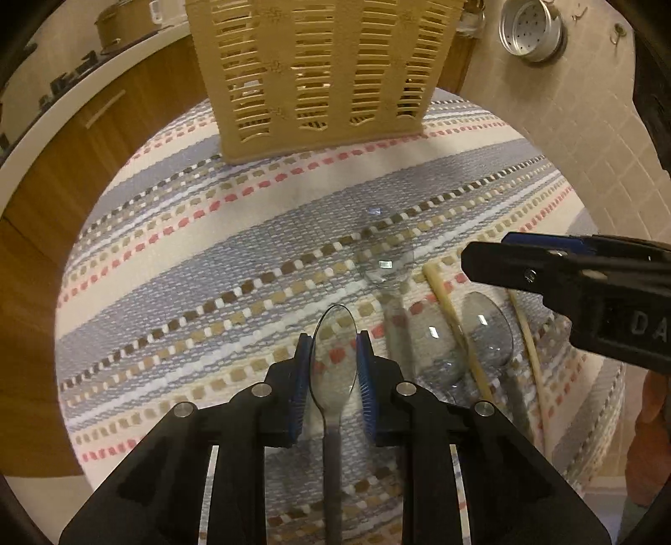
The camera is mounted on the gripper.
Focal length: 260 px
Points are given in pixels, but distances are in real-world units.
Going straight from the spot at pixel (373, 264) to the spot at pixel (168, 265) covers 13.3 centimeters.
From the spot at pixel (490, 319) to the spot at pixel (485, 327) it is 0.7 centimeters.
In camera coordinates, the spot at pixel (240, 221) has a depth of 16.0 centimeters.
